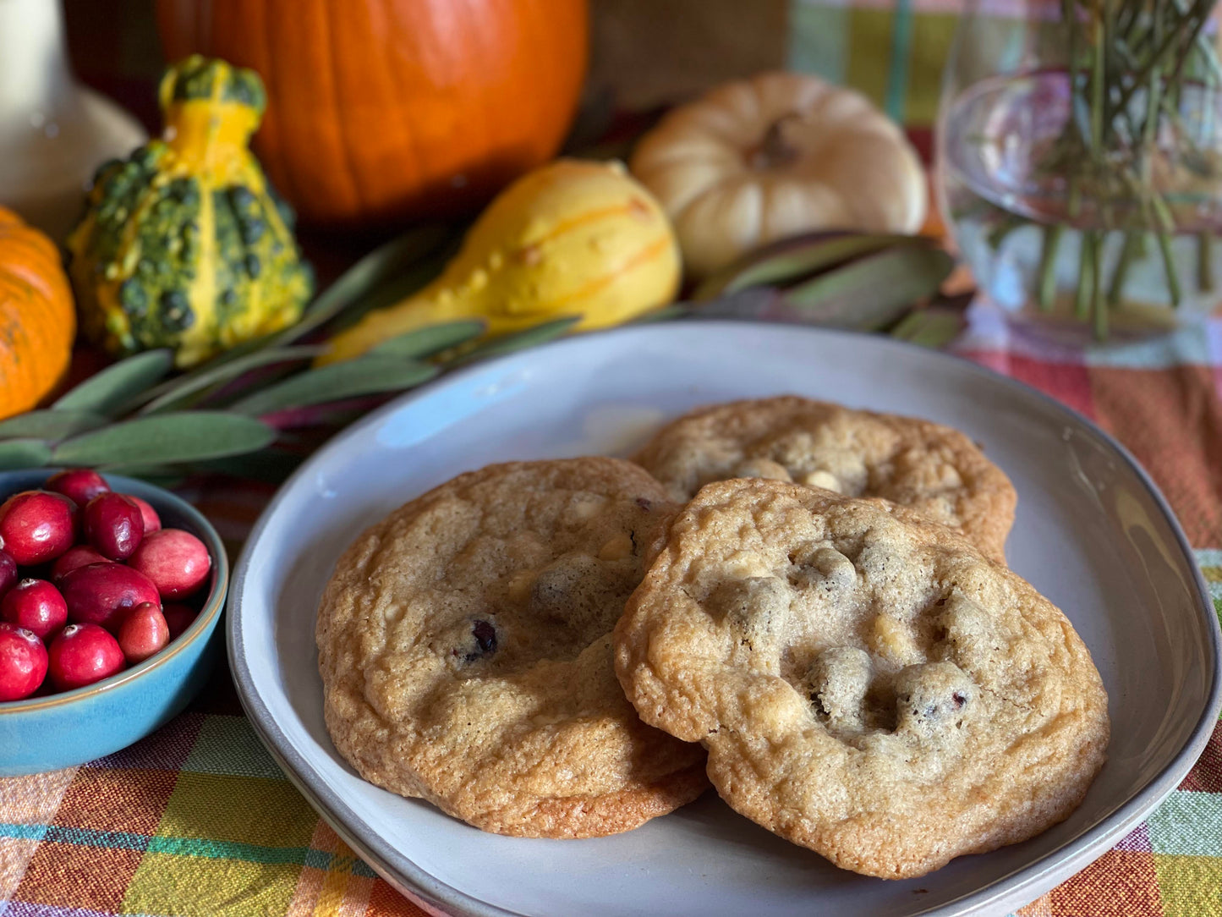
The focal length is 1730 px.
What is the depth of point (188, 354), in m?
0.489
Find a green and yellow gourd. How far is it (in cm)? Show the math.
Location: (189, 228)
Endpoints: (178, 363), (221, 63)
Apparent size = √((221 − 178)² + (363 − 63)²) = 303 px
Physical size ≈ 8.6 cm
Depth = focal length × physical size / apparent size = 1730 × 8.6 / 303 = 49.1 cm
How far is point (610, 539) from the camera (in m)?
0.388
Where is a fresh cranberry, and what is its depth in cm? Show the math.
Location: (105, 593)
Endpoints: (63, 597), (156, 588)
Apparent size = √((156 − 63)² + (597 − 588)²) = 93 px
Physical size ≈ 2.0 cm
Depth = focal length × physical size / apparent size = 1730 × 2.0 / 93 = 37.2 cm
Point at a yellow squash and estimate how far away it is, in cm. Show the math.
Location: (544, 260)
Endpoints: (319, 359), (664, 217)
Apparent size = √((664 − 319)² + (359 − 217)²) = 373 px
Physical size ≈ 10.9 cm
Depth = focal length × physical size / apparent size = 1730 × 10.9 / 373 = 50.6 cm
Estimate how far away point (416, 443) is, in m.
0.458
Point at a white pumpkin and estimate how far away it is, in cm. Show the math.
Location: (777, 167)
Endpoints: (633, 172), (919, 161)
Apparent size = √((919 − 633)² + (172 − 161)²) = 286 px
Physical size ≈ 9.3 cm
Depth = focal length × physical size / apparent size = 1730 × 9.3 / 286 = 56.3 cm
